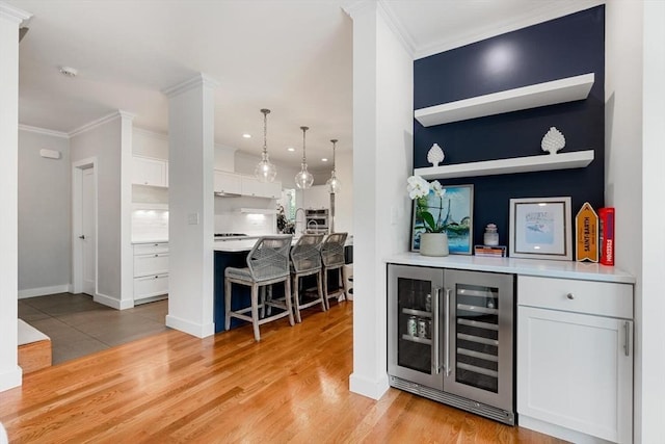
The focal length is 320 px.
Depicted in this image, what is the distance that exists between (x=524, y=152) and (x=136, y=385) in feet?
10.4

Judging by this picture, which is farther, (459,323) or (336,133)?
(336,133)

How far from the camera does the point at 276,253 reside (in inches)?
129

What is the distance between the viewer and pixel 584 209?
1955mm

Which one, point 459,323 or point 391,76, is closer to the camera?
point 459,323

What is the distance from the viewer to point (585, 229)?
6.36 feet

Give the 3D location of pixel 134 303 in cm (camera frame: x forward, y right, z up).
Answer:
(434, -271, -111)

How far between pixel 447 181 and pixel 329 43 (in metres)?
1.45

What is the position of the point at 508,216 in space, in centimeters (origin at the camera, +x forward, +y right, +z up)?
(222, 123, 4)

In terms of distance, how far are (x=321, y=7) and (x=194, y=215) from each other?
85.9 inches

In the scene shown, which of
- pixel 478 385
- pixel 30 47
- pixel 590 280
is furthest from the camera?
pixel 30 47

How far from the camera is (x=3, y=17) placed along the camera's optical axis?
2.13 metres

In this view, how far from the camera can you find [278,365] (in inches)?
99.3

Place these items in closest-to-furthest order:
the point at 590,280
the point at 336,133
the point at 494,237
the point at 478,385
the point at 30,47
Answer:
1. the point at 590,280
2. the point at 478,385
3. the point at 494,237
4. the point at 30,47
5. the point at 336,133

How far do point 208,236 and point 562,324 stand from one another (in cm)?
290

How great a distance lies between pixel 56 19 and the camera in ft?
7.43

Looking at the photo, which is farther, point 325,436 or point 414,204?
point 414,204

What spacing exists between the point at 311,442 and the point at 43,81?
411cm

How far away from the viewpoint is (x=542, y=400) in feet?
5.44

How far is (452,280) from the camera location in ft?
6.25

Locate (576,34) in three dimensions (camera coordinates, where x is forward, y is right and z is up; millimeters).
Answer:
(2059, 1579, 1212)

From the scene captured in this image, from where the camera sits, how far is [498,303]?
1.79 metres

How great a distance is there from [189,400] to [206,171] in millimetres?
2026
